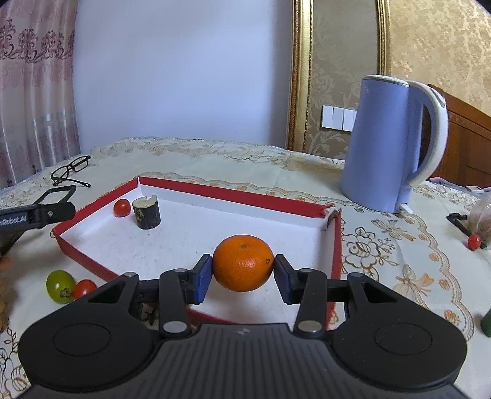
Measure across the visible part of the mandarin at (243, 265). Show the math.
Actual size ≈ 3.6 cm
Endpoints: (243, 234), (243, 291)
Size in the image = 291 − 234 = 57 px
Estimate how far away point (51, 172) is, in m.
0.50
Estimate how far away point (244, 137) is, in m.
1.00
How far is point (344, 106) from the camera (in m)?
0.78
